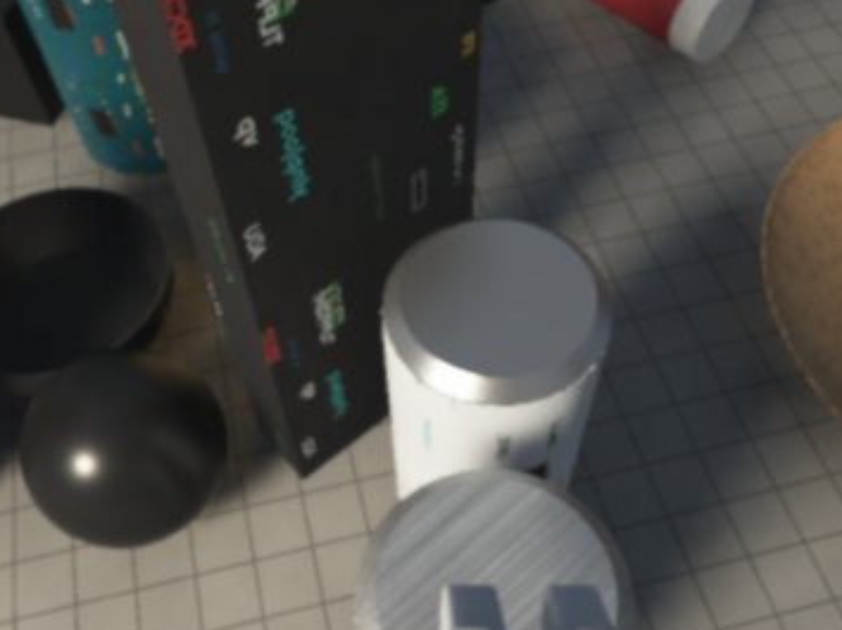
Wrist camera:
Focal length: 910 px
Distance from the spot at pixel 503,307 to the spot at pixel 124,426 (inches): 5.1
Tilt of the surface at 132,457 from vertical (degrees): 51
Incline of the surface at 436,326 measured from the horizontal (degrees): 0
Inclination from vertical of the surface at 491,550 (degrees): 90
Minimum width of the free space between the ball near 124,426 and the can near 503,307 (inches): 2.3
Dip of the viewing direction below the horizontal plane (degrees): 55
